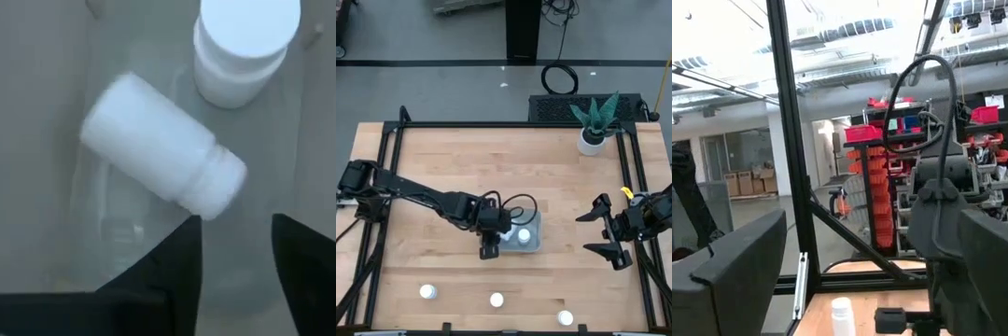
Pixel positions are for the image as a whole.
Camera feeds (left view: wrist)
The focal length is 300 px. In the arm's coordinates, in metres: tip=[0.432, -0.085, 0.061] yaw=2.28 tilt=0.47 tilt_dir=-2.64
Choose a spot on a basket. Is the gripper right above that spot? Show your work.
Basket: pixel (19, 140)
Spot straight below the gripper: (213, 216)
Offset right in the image: about -0.078 m
Offset up in the image: about 0.030 m
Image right, in the arm's axes = (cos(yaw), sin(yaw)) = (cos(2.28), sin(2.28)) = (-0.651, 0.759)
Image up, in the arm's axes = (-sin(yaw), cos(yaw)) = (-0.759, -0.651)
Move = offset right * image right + offset up * image up = -0.078 * (-0.651, 0.759) + 0.030 * (-0.759, -0.651) = (0.028, -0.079) m
New position = tip + move = (0.432, -0.085) + (0.028, -0.079) = (0.460, -0.164) m
Distance to move = sqrt(0.028^2 + (-0.079)^2) = 0.084 m
Lined up (within 0.02 m)? 0.084 >= 0.02, so no
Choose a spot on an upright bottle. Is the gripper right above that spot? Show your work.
Upright bottle: pixel (244, 45)
Spot straight below the gripper: (213, 216)
Offset right in the image: about 0.002 m
Offset up in the image: about 0.062 m
Image right, in the arm's axes = (cos(yaw), sin(yaw)) = (cos(2.28), sin(2.28)) = (-0.651, 0.759)
Image up, in the arm's axes = (-sin(yaw), cos(yaw)) = (-0.759, -0.651)
Move = offset right * image right + offset up * image up = 0.002 * (-0.651, 0.759) + 0.062 * (-0.759, -0.651) = (-0.048, -0.039) m
New position = tip + move = (0.432, -0.085) + (-0.048, -0.039) = (0.384, -0.124) m
Distance to move = sqrt((-0.048)^2 + (-0.039)^2) = 0.062 m
Lined up (within 0.02 m)? 0.062 >= 0.02, so no
